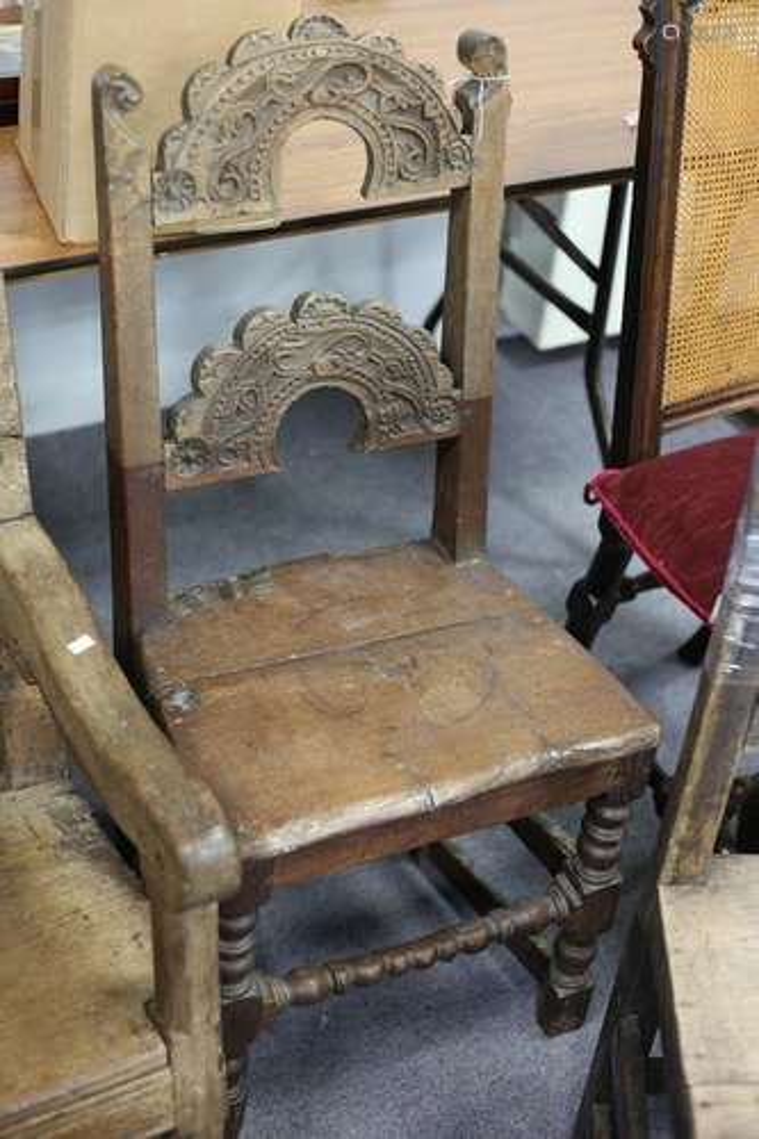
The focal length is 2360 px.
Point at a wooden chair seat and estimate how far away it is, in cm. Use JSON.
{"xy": [381, 702], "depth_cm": 248.4}
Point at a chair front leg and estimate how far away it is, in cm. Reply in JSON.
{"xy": [589, 914], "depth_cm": 265.2}
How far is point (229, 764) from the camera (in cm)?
238.6
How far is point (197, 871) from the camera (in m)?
1.95
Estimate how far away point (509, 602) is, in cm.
265.2
